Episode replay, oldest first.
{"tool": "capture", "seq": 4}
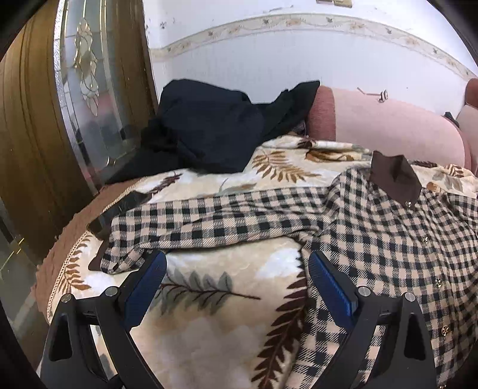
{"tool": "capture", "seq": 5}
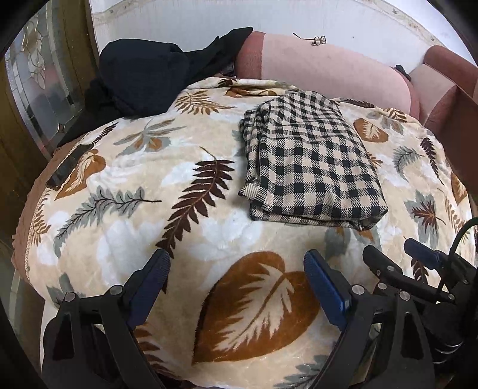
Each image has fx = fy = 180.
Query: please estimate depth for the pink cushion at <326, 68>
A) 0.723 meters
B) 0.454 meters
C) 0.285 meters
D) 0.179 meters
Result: B) 0.454 meters
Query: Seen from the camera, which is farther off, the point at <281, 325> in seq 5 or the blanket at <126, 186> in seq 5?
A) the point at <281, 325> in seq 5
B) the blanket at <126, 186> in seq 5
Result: B) the blanket at <126, 186> in seq 5
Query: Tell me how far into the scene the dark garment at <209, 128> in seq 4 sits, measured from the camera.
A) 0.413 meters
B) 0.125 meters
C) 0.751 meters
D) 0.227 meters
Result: A) 0.413 meters
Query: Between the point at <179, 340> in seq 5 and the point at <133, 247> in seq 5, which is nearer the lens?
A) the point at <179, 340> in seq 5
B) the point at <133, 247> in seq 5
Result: A) the point at <179, 340> in seq 5
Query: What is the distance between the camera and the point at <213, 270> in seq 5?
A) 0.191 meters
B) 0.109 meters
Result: A) 0.191 meters
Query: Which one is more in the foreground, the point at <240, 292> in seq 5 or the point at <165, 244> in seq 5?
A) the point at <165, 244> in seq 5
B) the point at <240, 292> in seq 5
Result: B) the point at <240, 292> in seq 5
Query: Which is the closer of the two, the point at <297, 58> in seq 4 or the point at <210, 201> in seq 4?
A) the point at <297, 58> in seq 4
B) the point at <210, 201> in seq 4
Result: B) the point at <210, 201> in seq 4
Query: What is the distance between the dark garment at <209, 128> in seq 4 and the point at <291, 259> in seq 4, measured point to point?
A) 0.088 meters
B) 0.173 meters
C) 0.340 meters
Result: C) 0.340 meters
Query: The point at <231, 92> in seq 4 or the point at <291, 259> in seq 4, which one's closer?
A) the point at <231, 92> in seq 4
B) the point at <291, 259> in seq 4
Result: B) the point at <291, 259> in seq 4
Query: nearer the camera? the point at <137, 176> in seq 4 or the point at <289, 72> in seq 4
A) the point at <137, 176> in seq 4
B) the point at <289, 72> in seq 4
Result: A) the point at <137, 176> in seq 4
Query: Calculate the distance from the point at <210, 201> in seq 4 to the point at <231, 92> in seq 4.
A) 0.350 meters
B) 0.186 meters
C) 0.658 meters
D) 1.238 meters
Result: A) 0.350 meters
